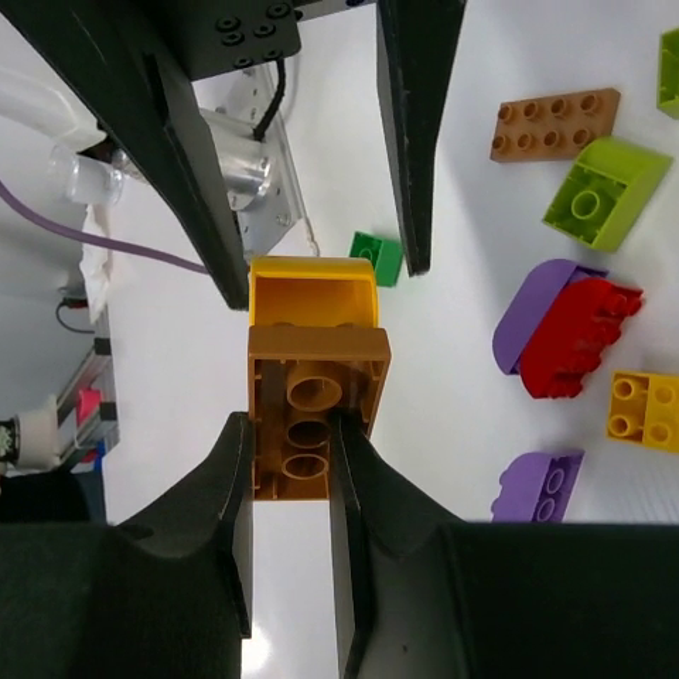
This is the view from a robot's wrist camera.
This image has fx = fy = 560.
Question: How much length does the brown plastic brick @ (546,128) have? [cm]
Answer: 6.1cm

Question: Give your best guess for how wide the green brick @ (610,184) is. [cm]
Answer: 3.6cm

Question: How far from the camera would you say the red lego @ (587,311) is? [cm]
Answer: 24.6cm

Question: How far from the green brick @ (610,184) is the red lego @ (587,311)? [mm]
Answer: 61mm

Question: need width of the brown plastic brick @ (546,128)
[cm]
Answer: 3.3cm

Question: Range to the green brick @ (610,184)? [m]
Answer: 0.253m

